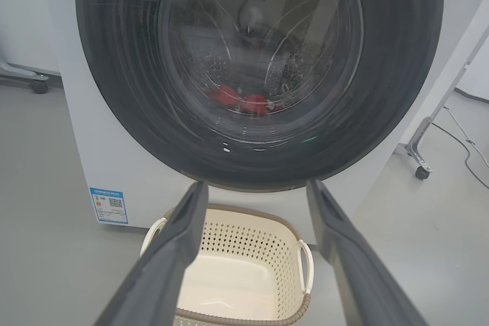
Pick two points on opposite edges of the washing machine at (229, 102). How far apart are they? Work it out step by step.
Real span ≈ 49.3 cm
Endpoints: (67, 102), (412, 102)
Span in the image = 412 − 67 = 345 px
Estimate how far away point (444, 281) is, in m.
0.63
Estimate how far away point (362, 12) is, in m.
0.32
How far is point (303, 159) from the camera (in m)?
0.41
